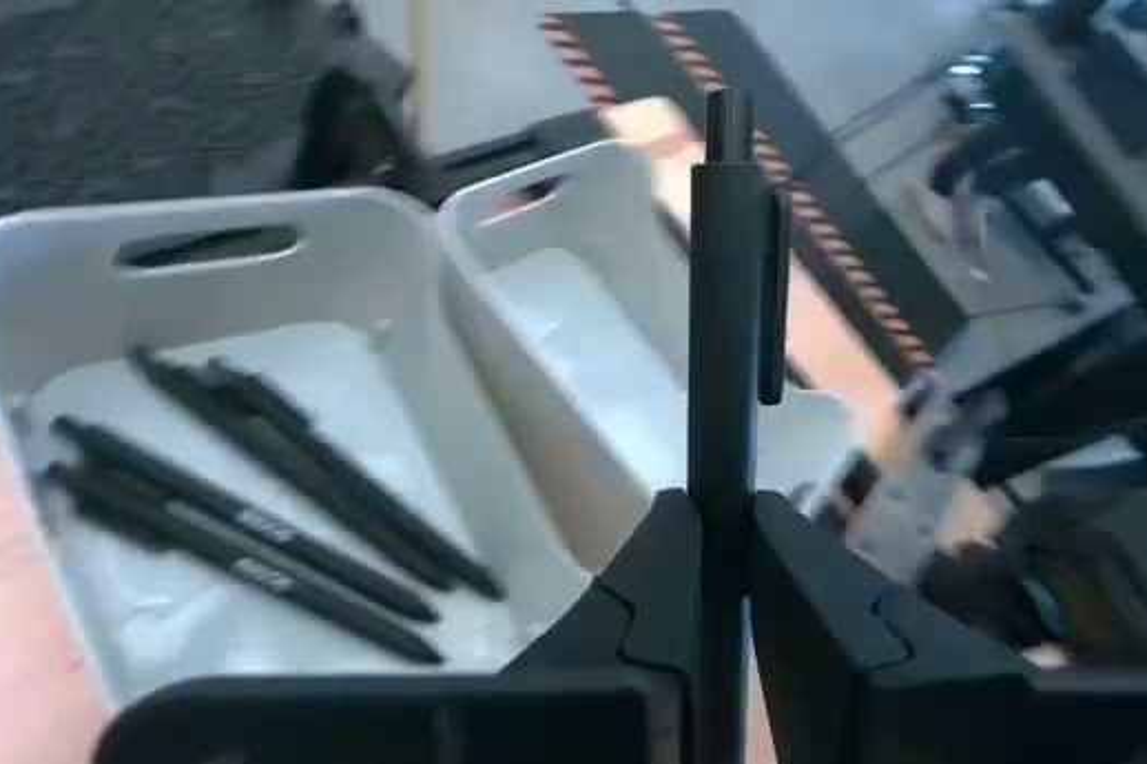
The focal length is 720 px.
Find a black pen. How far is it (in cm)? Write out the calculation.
Location: (107, 450)
Edges: (55, 422), (437, 613)
Apparent size = sqrt((437 - 55)**2 + (613 - 422)**2) = 427 px
True size ~ 14.4 cm
Distance from the camera = focal length * true size / apparent size = 720 * 14.4 / 427 = 24.3 cm
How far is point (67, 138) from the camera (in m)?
0.564
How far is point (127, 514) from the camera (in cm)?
23.8
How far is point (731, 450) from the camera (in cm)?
10.0
